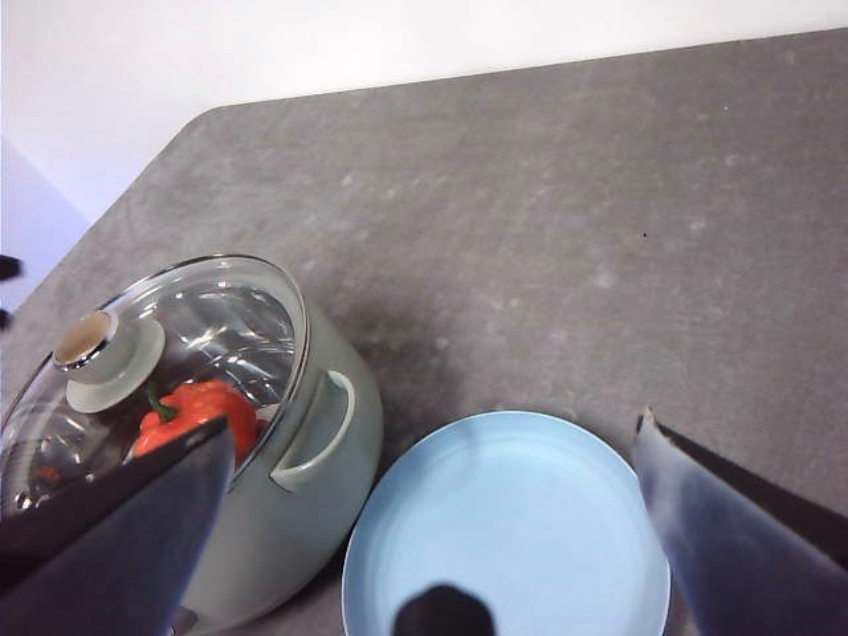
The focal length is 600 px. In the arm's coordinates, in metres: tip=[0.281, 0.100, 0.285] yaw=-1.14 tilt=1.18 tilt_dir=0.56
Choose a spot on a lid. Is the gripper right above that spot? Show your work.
Lid: pixel (159, 359)
Where the gripper would land: below the picture
Error right in the picture: about -0.199 m
Error up in the picture: about 0.153 m
Picture right, in the arm's axes = (cos(yaw), sin(yaw)) = (cos(-1.14), sin(-1.14)) = (0.418, -0.909)
Picture up, in the arm's axes = (-sin(yaw), cos(yaw)) = (0.909, 0.418)
Move = error right * picture right + error up * picture up = -0.199 * (0.418, -0.909) + 0.153 * (0.909, 0.418) = (0.056, 0.245) m
New position = tip + move = (0.281, 0.100) + (0.056, 0.245) = (0.337, 0.345) m
Length of the move = sqrt(0.056^2 + 0.245^2) = 0.251 m
Lined up (within 0.02 m)? 0.251 >= 0.02, so no
